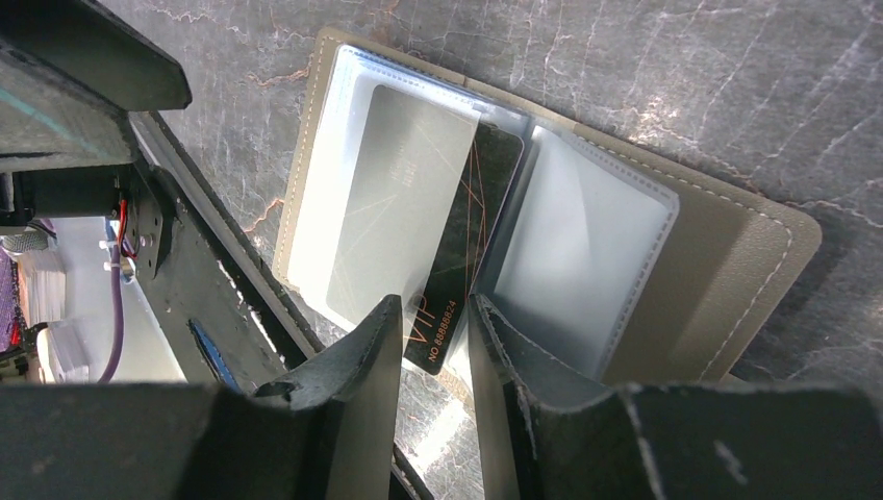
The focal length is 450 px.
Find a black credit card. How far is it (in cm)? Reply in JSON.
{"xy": [498, 146], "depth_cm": 12.7}
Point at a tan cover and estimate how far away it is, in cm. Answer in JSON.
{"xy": [740, 249], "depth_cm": 10.0}
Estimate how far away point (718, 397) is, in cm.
3.3
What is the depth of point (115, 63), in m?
0.126
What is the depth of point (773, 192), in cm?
9.9
